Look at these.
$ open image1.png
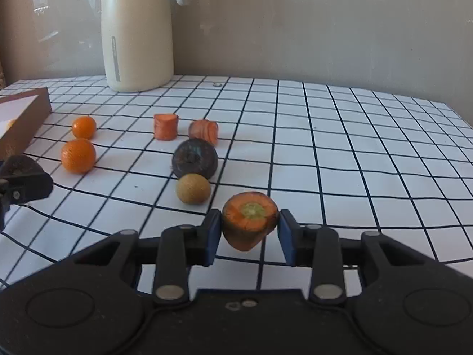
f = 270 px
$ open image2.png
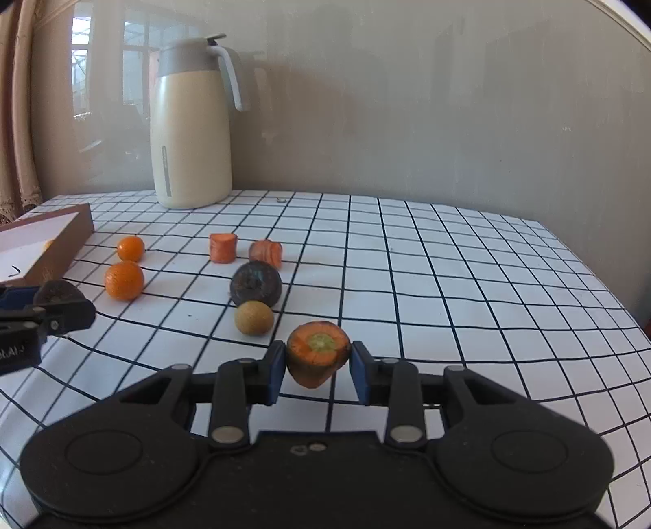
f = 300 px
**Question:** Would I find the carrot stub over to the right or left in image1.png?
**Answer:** left

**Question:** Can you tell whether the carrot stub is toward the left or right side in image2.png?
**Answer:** left

